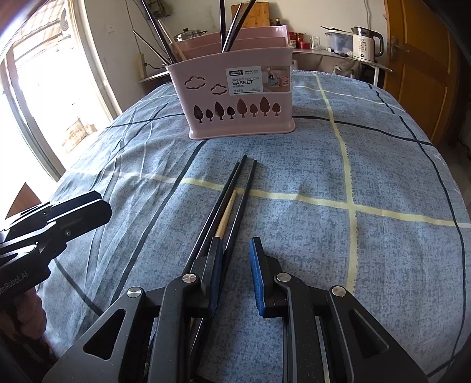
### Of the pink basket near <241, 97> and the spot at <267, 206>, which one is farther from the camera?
the pink basket near <241, 97>

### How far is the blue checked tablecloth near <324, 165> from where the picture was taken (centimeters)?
16.3cm

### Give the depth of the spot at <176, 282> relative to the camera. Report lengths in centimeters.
7.3cm

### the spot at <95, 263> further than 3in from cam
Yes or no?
yes

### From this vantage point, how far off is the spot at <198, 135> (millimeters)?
232mm

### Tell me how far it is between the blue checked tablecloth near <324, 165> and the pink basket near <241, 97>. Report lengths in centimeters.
11.9cm

